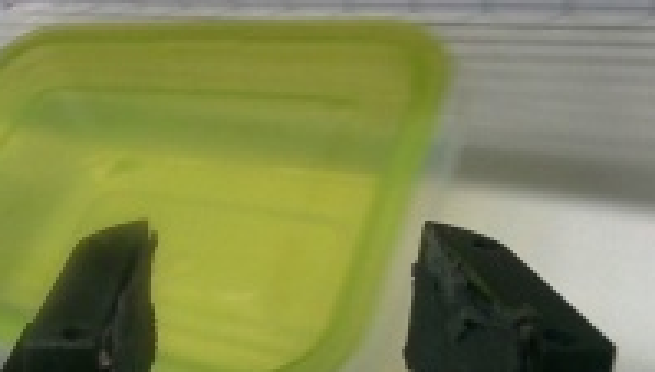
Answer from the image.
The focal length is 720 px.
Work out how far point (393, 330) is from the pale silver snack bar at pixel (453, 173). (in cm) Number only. Not in frame
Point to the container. (176, 186)
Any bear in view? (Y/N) N
